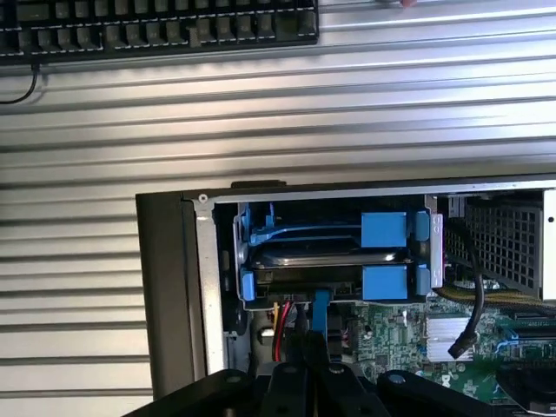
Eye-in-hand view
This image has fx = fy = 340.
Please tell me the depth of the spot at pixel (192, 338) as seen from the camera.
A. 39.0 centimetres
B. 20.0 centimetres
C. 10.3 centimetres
B.

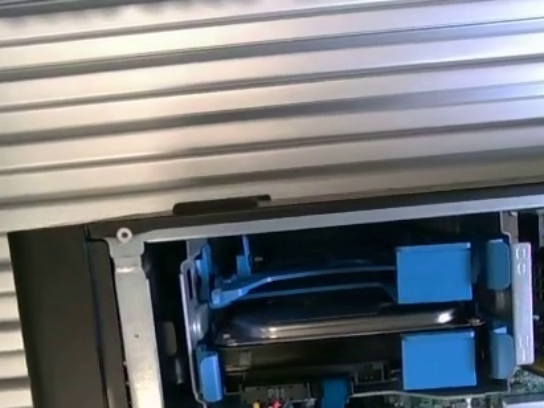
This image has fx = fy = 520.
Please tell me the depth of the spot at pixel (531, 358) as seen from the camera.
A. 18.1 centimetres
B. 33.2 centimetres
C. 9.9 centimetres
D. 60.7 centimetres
A.

